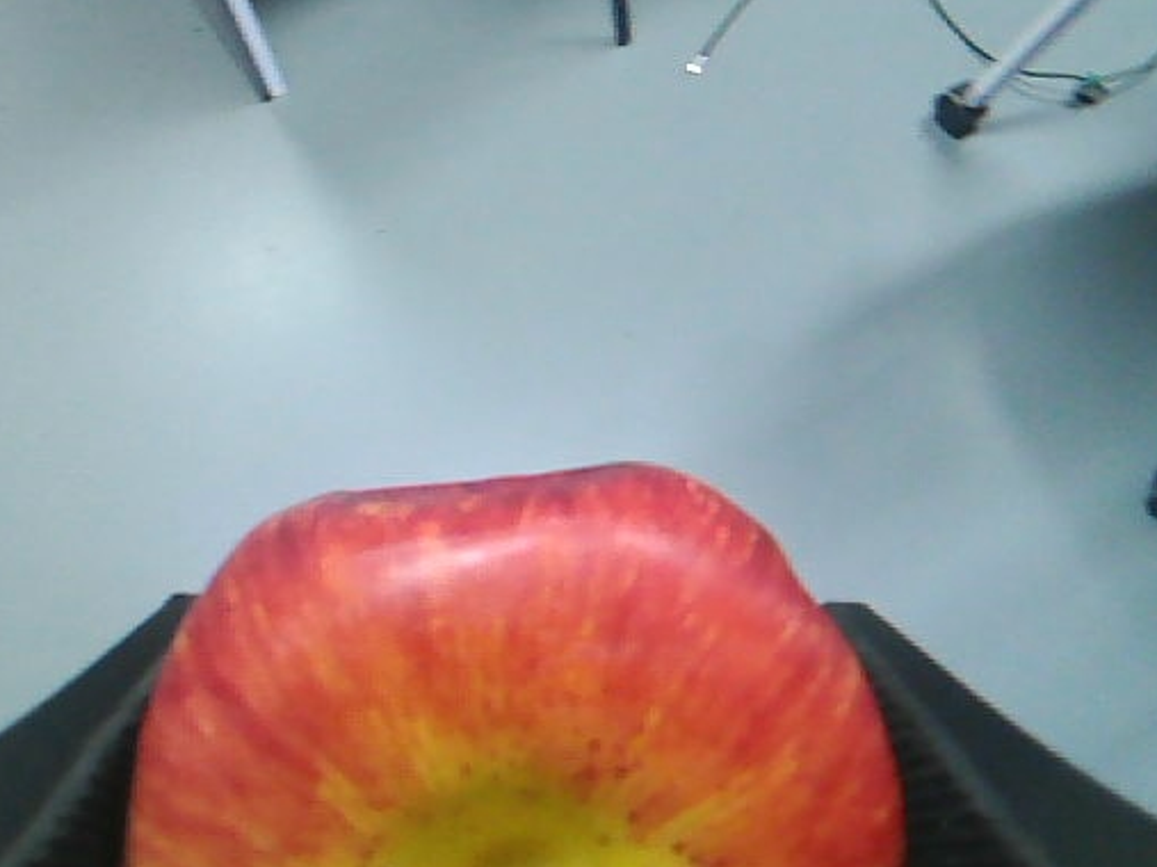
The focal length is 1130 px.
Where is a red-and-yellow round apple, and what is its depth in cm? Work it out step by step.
Pixel: (514, 754)
Edge pixels: (147, 723), (879, 723)
Apparent span = 879 − 147 = 732 px
Actual span ≈ 6.1 cm
Depth = focal length × actual span / apparent span = 1130 × 6.1 / 732 = 9.4 cm
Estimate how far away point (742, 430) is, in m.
1.216
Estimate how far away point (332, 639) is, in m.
0.091
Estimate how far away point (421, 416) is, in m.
1.253
